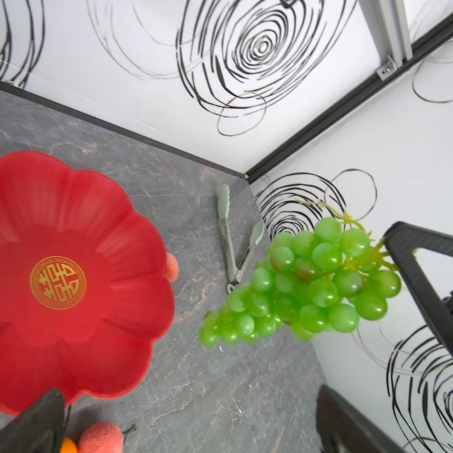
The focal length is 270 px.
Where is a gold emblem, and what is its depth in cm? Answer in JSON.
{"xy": [58, 282], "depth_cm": 30.6}
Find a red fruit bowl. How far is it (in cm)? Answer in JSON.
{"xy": [37, 292], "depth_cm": 28.7}
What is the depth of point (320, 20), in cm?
47.7
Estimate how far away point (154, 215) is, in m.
0.467
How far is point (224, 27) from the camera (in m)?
0.435
